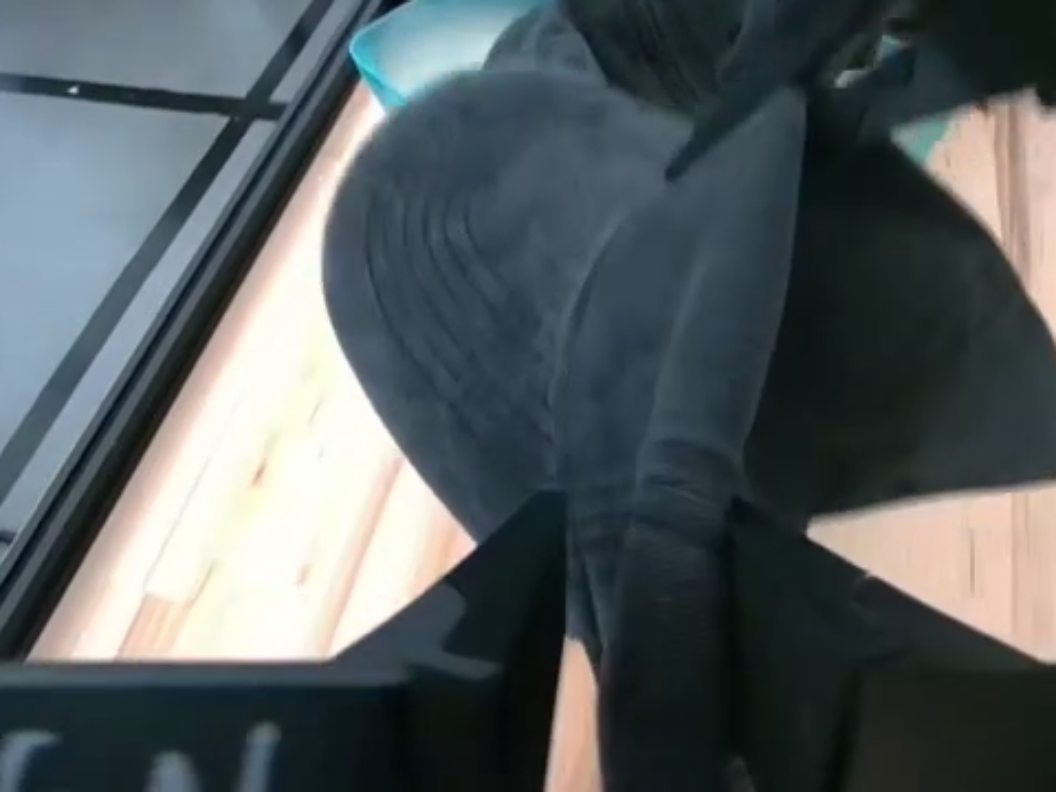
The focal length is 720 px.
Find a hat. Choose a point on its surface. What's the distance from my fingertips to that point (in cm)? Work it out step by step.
Where the fingertips would meet: pixel (637, 528), depth ≈ 11.0 cm
Hat: pixel (636, 342), depth ≈ 12.3 cm
Ahead = object depth − fingertip depth = 12.3 − 11.0 = 1.3 cm
Right of the fingertips ≈ 0.1 cm
Down from the fingertips ≈ -3.0 cm
Total distance = √(ahead² + right² + down²) = √(1.3² + 0.1² + (-3.0)²) = 3.3 cm
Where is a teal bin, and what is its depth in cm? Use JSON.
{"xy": [425, 42], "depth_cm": 40.2}
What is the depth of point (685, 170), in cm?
14.6
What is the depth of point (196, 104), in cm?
190.3
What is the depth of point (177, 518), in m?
0.327
